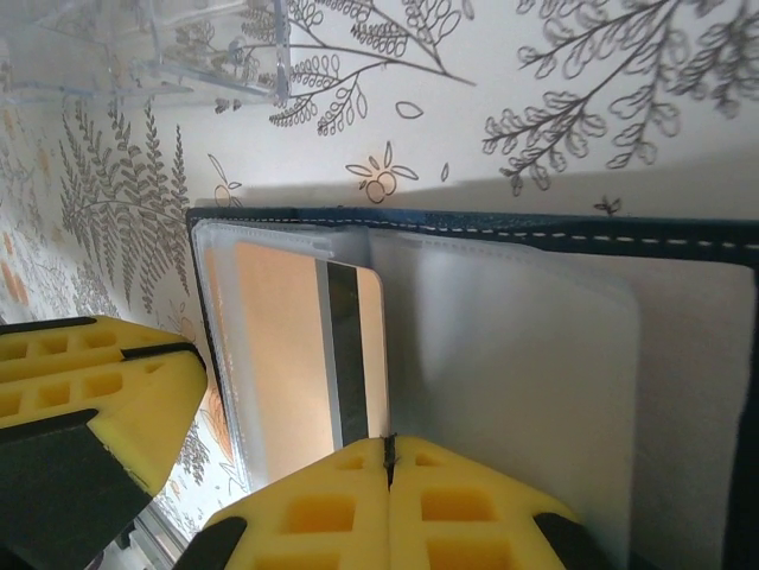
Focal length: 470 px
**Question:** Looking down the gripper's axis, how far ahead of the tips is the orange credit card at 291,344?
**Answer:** 2.7 centimeters

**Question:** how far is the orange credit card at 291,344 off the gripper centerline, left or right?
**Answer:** left: 2.3 centimeters

